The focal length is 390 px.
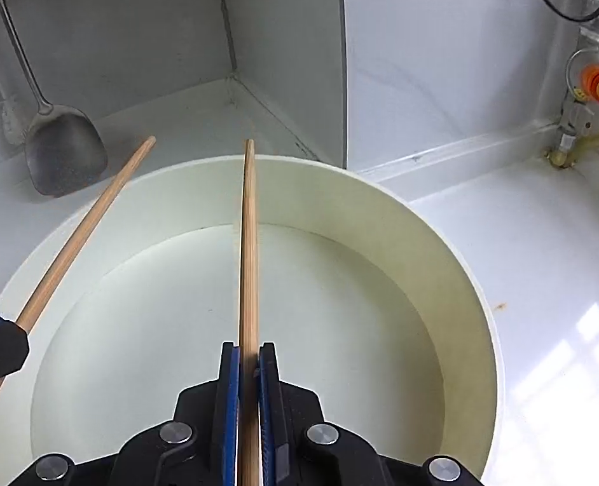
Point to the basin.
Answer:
(467, 267)

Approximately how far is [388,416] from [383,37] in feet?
0.784

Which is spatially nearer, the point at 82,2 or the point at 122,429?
the point at 122,429

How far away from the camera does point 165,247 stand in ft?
0.945

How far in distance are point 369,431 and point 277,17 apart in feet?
1.062

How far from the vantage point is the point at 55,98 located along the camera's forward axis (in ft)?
1.256

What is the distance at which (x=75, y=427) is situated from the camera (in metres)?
0.193

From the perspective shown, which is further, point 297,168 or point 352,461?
point 297,168

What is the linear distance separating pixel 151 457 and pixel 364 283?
0.209 metres

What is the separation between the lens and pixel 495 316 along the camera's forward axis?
0.265m

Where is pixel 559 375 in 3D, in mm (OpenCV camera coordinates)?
(195, 91, 229)

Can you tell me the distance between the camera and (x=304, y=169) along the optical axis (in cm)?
26.2

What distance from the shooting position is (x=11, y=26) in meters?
0.261

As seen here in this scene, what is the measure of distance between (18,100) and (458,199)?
49.8 centimetres

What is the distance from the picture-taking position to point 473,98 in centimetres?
31.2

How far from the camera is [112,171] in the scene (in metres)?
0.410

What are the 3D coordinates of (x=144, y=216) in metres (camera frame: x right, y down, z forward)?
(-0.115, -0.020, 0.274)

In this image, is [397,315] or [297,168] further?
[297,168]
